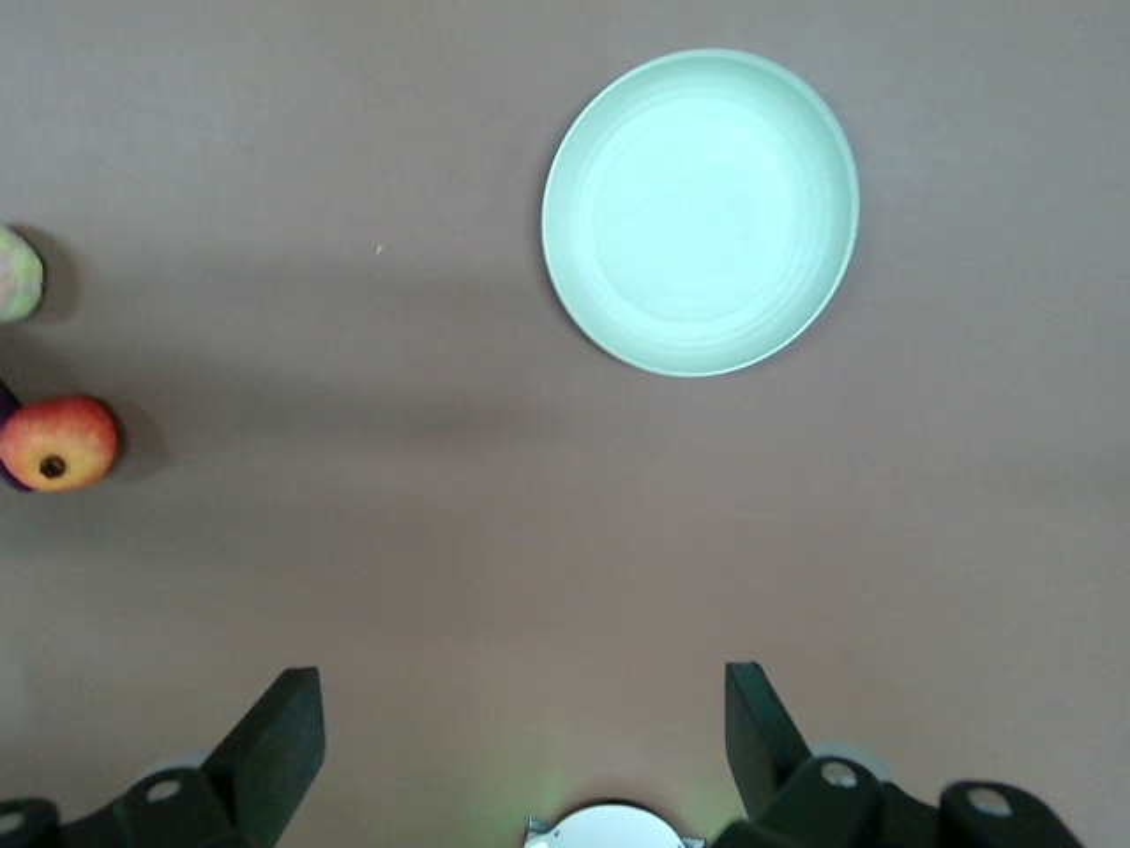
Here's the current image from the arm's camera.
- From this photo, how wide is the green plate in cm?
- 22.7 cm.
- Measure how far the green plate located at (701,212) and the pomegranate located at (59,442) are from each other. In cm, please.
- 52.1 cm.
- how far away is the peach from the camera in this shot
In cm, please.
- 51.2 cm.
